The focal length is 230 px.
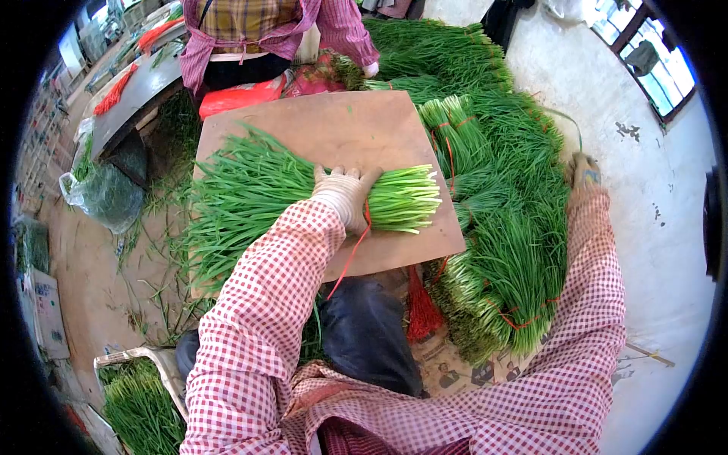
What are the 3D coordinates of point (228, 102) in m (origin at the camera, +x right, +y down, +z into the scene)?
(-0.464, -0.404, 0.606)

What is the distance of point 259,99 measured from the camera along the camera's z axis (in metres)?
0.642

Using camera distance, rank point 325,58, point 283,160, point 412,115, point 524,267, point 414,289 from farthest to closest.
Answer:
point 325,58 > point 414,289 > point 524,267 > point 412,115 > point 283,160

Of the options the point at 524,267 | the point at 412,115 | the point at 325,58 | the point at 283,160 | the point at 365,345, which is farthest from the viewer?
the point at 325,58

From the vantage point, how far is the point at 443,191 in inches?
20.23

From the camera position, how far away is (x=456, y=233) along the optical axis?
48.5 centimetres

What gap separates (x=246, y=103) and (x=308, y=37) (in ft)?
2.456

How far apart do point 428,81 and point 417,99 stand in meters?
0.174

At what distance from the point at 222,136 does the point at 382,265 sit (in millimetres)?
493

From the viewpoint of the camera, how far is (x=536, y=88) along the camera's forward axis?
3.035ft

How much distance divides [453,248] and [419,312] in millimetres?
411

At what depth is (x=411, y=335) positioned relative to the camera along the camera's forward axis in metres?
0.761

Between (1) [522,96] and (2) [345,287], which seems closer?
(2) [345,287]

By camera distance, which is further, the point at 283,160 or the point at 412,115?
the point at 412,115

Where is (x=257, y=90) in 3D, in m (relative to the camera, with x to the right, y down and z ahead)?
(-0.374, -0.455, 0.642)

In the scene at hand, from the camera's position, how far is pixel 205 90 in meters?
0.645

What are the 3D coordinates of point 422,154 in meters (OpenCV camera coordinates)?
(0.136, -0.165, 0.539)

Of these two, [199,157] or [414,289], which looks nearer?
[199,157]

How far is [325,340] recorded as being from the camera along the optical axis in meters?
0.391

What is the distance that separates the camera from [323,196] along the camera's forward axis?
0.346 metres

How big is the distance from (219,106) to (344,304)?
740 mm

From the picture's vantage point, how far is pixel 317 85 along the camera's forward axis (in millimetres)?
1084

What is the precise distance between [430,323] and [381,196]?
0.608 m
